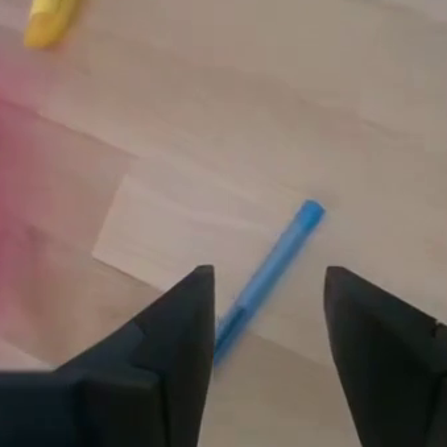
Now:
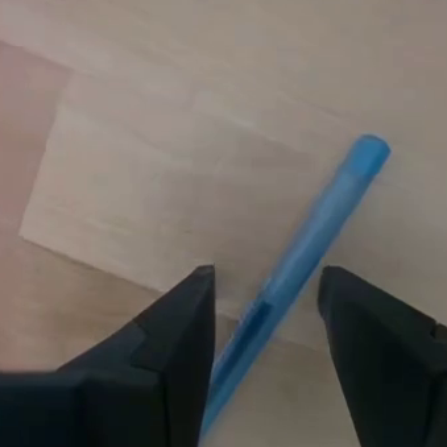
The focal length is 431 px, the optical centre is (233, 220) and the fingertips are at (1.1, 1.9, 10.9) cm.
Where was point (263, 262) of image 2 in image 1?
[242, 279]
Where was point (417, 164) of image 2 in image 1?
[343, 220]
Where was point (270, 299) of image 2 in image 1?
[245, 305]
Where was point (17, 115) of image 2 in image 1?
[103, 183]
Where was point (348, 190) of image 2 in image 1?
[298, 233]
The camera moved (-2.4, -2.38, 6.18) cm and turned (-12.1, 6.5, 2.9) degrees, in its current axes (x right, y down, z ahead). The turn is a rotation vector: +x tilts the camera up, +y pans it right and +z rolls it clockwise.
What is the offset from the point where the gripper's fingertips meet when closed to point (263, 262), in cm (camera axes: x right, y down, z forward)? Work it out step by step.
Same point in image 1: (242, 279)
Lens distortion: small
With the camera's turn undone = (242, 279) rotated by (12.1, -6.5, -2.9) degrees = (194, 188)
Disparity in y = 188 − 262 = -74 px
Pixels from centre = 188 − 220 = -32 px
Depth = (focal length × move down − pixels from centre × move ahead) ÷ disparity = (431 × (-2.38) − (-32) × 6.18) ÷ (-74) = (-1025.78 − (-197.76)) ÷ (-74) = -828.02 ÷ (-74) = 11.2 cm
Right of the camera = (x − centre x) × depth ÷ focal length = (263 − 233) × 11.2 ÷ 431 = 0.8 cm
Down from the camera = (y − centre y) × depth ÷ focal length = (262 − 220) × 11.2 ÷ 431 = 1.1 cm
From the fingertips = (right, down, depth) − fingertips = (0.8, 1.1, 11.2) − (1.1, 1.9, 10.9) = (-0.3, -0.8, 0.3) cm
Would the fingertips close on that exact spot? maybe
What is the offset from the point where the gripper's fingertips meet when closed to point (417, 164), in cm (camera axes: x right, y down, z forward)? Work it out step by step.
Same point in image 1: (343, 220)
Lens distortion: small
With the camera's turn undone = (343, 220) rotated by (12.1, -6.5, -2.9) degrees = (292, 124)
Disparity in x = 292 − 417 = -125 px
Pixels from centre = 292 − 233 = 59 px
Depth = (focal length × move right − pixels from centre × move ahead) ÷ disparity = (431 × (-2.4) − 59 × 6.18) ÷ (-125) = (-1034.4 − 364.62) ÷ (-125) = -1399.02 ÷ (-125) = 11.2 cm
Right of the camera = (x − centre x) × depth ÷ focal length = (417 − 233) × 11.2 ÷ 431 = 4.8 cm
Down from the camera = (y − centre y) × depth ÷ focal length = (164 − 220) × 11.2 ÷ 431 = -1.5 cm
From the fingertips = (right, down, depth) − fingertips = (4.8, -1.5, 11.2) − (1.1, 1.9, 10.9) = (3.7, -3.4, 0.3) cm
Would the fingertips close on that exact spot? no
